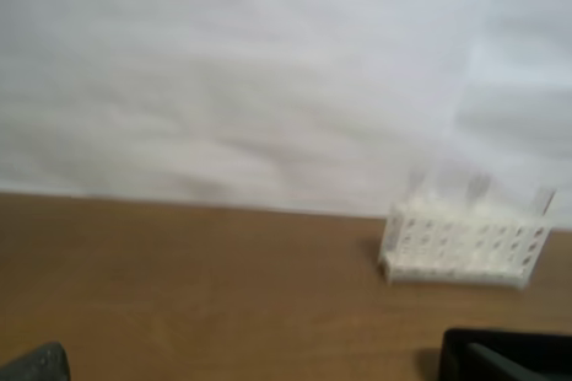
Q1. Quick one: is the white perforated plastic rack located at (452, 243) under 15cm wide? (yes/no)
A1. yes

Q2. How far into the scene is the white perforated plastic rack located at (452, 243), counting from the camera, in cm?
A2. 46.4

